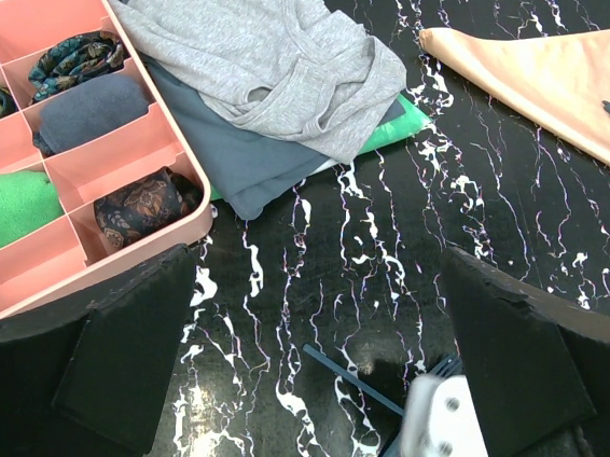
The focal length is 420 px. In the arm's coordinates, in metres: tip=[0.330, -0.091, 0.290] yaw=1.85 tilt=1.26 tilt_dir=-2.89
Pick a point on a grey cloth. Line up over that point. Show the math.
Grey cloth: at (227, 17)
Going straight down, the gripper lands at: (296, 332)
Error right in the picture ≈ -0.090 m
Error up in the picture ≈ 0.328 m
Picture right, in the arm's axes = (cos(yaw), sin(yaw)) = (cos(1.85), sin(1.85)) = (-0.276, 0.961)
Picture up, in the arm's axes = (-sin(yaw), cos(yaw)) = (-0.961, -0.276)
Move = error right · picture right + error up · picture up = -0.090 · (-0.276, 0.961) + 0.328 · (-0.961, -0.276) = (-0.290, -0.177) m
Goal = tip + move = (0.330, -0.091) + (-0.290, -0.177) = (0.040, -0.268) m
Length of the move = √((-0.290)² + (-0.177)²) = 0.340 m
Lined up to begin with (within 0.02 m)? 0.340 ≥ 0.02, so no
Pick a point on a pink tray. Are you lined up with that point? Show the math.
Pink tray: at (67, 257)
Going straight down, the gripper lands at: (296, 332)
Error right in the picture ≈ -0.226 m
Error up in the picture ≈ 0.065 m
Picture right, in the arm's axes = (cos(yaw), sin(yaw)) = (cos(1.85), sin(1.85)) = (-0.276, 0.961)
Picture up, in the arm's axes = (-sin(yaw), cos(yaw)) = (-0.961, -0.276)
Move = error right · picture right + error up · picture up = -0.226 · (-0.276, 0.961) + 0.065 · (-0.961, -0.276) = (0.000, -0.235) m
Goal = tip + move = (0.330, -0.091) + (0.000, -0.235) = (0.330, -0.326) m
Length of the move = √(0.000² + (-0.235)²) = 0.235 m
Lined up (within 0.02 m)? 0.235 ≥ 0.02, so no
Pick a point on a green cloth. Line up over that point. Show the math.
Green cloth: at (18, 203)
Going straight down, the gripper lands at: (296, 332)
Error right in the picture ≈ -0.235 m
Error up in the picture ≈ 0.089 m
Picture right, in the arm's axes = (cos(yaw), sin(yaw)) = (cos(1.85), sin(1.85)) = (-0.276, 0.961)
Picture up, in the arm's axes = (-sin(yaw), cos(yaw)) = (-0.961, -0.276)
Move = error right · picture right + error up · picture up = -0.235 · (-0.276, 0.961) + 0.089 · (-0.961, -0.276) = (-0.021, -0.250) m
Goal = tip + move = (0.330, -0.091) + (-0.021, -0.250) = (0.309, -0.341) m
Length of the move = √((-0.021)² + (-0.250)²) = 0.251 m
Lined up to begin with (within 0.02 m)? 0.251 ≥ 0.02, so no
